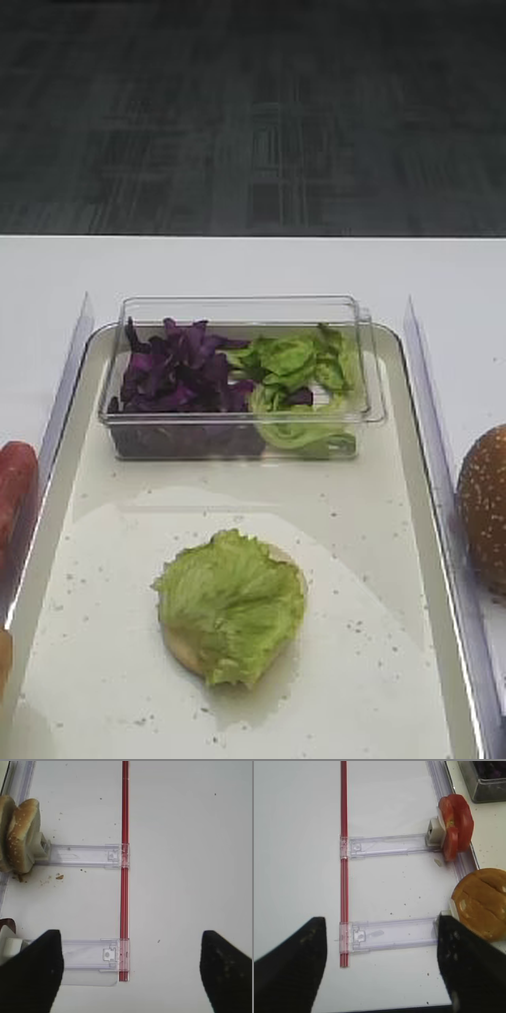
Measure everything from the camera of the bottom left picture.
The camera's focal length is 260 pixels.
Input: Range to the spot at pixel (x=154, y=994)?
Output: Around 30.1 centimetres
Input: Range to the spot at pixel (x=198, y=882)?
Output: Around 36.2 centimetres
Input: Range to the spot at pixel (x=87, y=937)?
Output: Around 32.6 centimetres
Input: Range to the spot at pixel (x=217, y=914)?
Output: Around 34.3 centimetres
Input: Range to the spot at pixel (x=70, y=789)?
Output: Around 42.4 centimetres
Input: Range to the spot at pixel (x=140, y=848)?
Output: Around 38.2 centimetres
